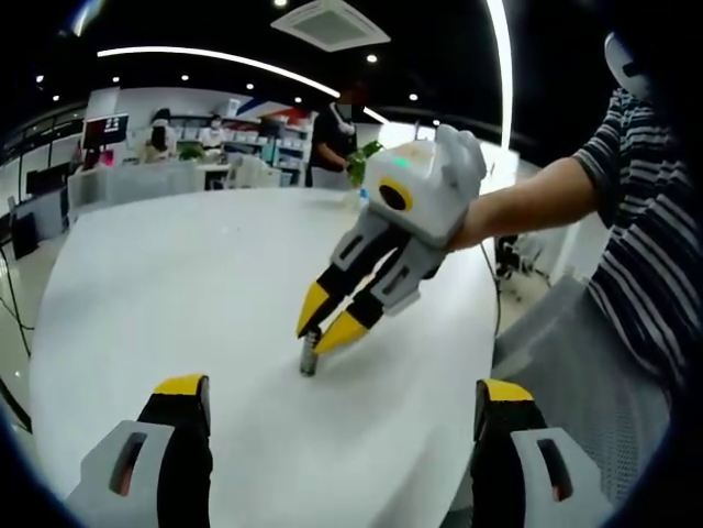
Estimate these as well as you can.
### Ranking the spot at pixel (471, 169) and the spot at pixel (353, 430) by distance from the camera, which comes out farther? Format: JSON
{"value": "spot at pixel (353, 430)"}

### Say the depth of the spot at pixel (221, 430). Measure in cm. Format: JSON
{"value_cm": 13.3}

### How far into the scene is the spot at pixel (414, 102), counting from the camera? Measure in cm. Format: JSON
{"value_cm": 372.6}

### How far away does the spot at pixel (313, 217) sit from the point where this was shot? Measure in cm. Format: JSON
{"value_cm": 77.6}

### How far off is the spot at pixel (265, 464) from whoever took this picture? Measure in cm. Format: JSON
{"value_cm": 12.0}

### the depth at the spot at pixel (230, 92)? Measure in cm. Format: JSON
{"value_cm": 337.5}

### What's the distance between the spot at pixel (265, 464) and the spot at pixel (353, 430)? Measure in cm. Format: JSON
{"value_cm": 8.0}

